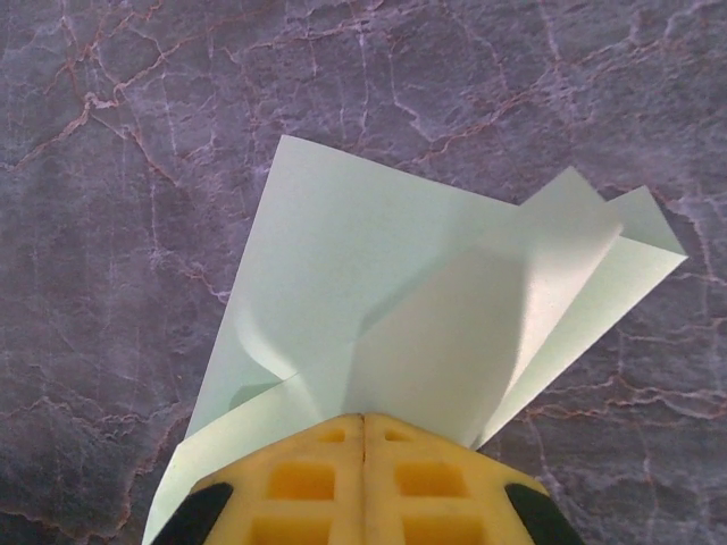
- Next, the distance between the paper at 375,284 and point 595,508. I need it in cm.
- About 5.7 cm
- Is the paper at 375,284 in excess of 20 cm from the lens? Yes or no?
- No
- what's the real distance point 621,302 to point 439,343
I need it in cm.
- About 3.3 cm
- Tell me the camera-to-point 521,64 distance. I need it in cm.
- About 8.5 cm
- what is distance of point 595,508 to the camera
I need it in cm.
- About 7.8 cm
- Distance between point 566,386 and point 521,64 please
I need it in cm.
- About 6.1 cm
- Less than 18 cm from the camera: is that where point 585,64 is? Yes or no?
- Yes
